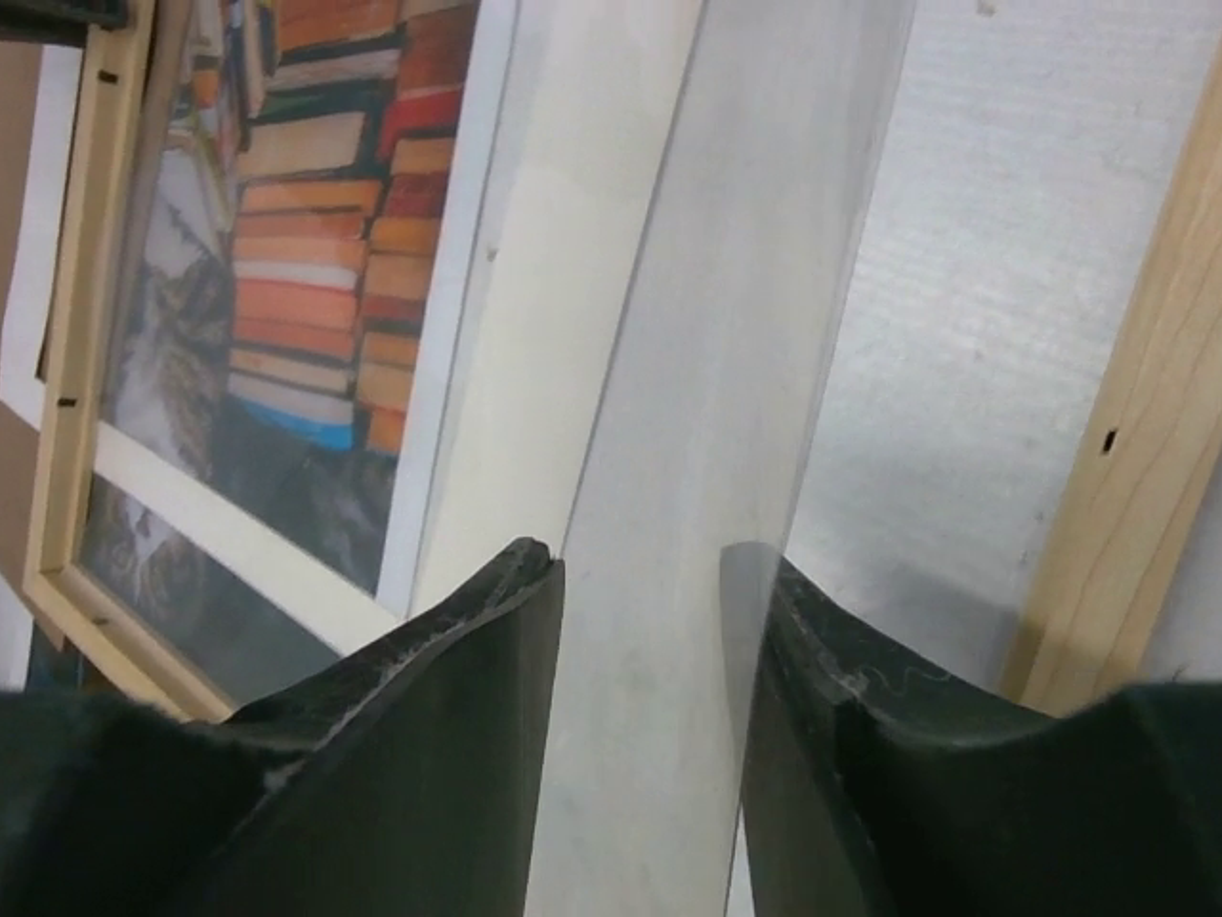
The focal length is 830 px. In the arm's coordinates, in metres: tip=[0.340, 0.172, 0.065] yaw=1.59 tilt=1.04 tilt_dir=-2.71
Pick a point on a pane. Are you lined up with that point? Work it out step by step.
Pane: at (304, 96)
Going straight down, the gripper lands at: (770, 544)
Offset right in the image ≈ -0.184 m
Offset up in the image ≈ 0.156 m
Image right, in the arm's axes = (cos(yaw), sin(yaw)) = (cos(1.59), sin(1.59)) = (-0.019, 1.000)
Image up, in the arm's axes = (-sin(yaw), cos(yaw)) = (-1.000, -0.019)
Move = offset right × image right + offset up × image up = -0.184 × (-0.019, 1.000) + 0.156 × (-1.000, -0.019) = (-0.153, -0.187) m
Target = tip + move = (0.340, 0.172) + (-0.153, -0.187) = (0.187, -0.015) m
Distance to move = √((-0.153)² + (-0.187)²) = 0.242 m
Lined up (within 0.02 m)? 0.242 ≥ 0.02, so no
